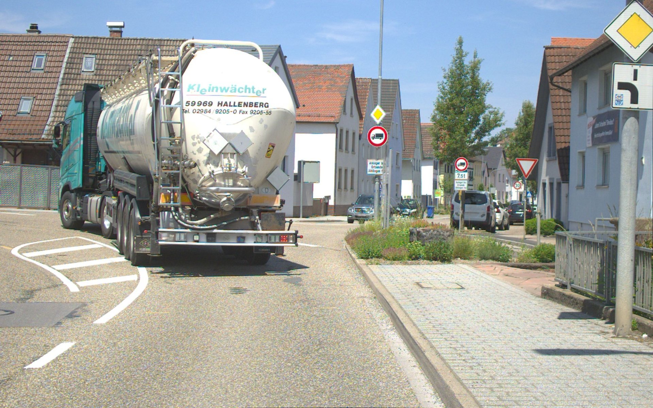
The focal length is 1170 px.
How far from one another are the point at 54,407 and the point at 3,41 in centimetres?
5196

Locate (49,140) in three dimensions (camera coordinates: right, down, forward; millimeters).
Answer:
(-12601, -2719, 53520)

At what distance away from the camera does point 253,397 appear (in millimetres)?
8381

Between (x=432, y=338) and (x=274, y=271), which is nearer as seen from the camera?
(x=432, y=338)

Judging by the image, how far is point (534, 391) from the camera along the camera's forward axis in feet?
26.5

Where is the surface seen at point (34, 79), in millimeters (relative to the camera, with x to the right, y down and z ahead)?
(-13894, -5725, 55837)

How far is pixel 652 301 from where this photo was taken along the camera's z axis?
36.0 feet

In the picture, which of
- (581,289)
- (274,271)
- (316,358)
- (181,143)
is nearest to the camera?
(316,358)

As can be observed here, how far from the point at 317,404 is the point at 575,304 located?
19.7 ft

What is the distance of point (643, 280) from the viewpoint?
11.1m

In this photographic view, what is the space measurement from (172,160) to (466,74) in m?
33.8

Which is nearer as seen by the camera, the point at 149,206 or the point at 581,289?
the point at 581,289

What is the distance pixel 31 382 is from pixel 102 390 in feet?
2.45

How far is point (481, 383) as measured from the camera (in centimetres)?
836

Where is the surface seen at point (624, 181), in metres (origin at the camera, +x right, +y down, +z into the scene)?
(9.22, -0.55, 35.84)

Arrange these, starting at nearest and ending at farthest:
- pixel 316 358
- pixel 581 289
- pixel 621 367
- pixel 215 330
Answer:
pixel 621 367
pixel 316 358
pixel 215 330
pixel 581 289

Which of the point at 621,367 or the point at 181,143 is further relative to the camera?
the point at 181,143

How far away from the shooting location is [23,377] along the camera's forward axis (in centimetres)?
915

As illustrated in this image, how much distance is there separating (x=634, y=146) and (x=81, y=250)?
57.9 ft

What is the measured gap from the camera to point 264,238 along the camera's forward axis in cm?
1858

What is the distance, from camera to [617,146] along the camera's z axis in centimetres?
3707

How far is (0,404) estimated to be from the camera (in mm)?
8119

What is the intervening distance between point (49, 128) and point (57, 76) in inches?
133
